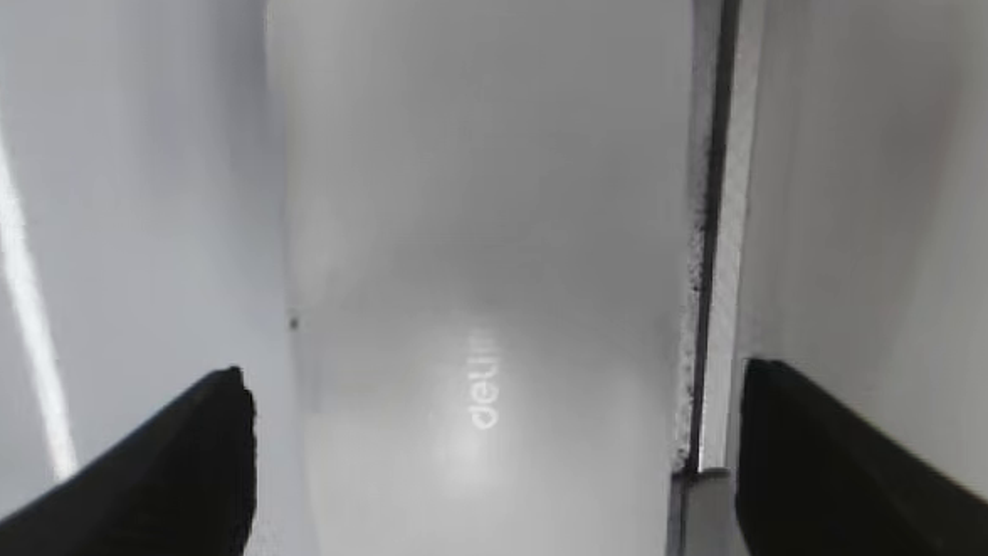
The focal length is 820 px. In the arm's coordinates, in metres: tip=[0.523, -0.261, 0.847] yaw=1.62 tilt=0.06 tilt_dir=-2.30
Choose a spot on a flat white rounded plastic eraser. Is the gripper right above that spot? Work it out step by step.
Flat white rounded plastic eraser: pixel (483, 281)
Where the gripper would land: (497, 362)
Error right in the picture ≈ -0.002 m
Error up in the picture ≈ 0.014 m
Picture right, in the arm's axes = (cos(yaw), sin(yaw)) = (cos(1.62), sin(1.62)) = (-0.049, 0.999)
Picture up, in the arm's axes = (-sin(yaw), cos(yaw)) = (-0.999, -0.049)
Move = error right × picture right + error up × picture up = -0.002 × (-0.049, 0.999) + 0.014 × (-0.999, -0.049) = (-0.014, -0.003) m
New position = tip + move = (0.523, -0.261) + (-0.014, -0.003) = (0.509, -0.264) m
Length of the move = √((-0.014)² + (-0.003)²) = 0.014 m
Lined up (within 0.02 m)? 0.014 < 0.02, so yes
